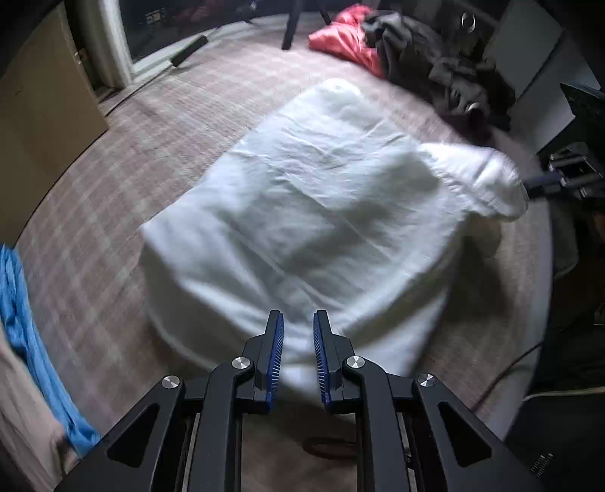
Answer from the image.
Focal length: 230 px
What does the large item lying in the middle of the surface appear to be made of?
It appears to be made of soft woven fabric.
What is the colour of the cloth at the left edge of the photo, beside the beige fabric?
Bright blue.
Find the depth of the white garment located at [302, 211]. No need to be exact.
Around 5in
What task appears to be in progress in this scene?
Robotic grippers appear to be handling a piece of cloth, possibly to fold or spread it out.
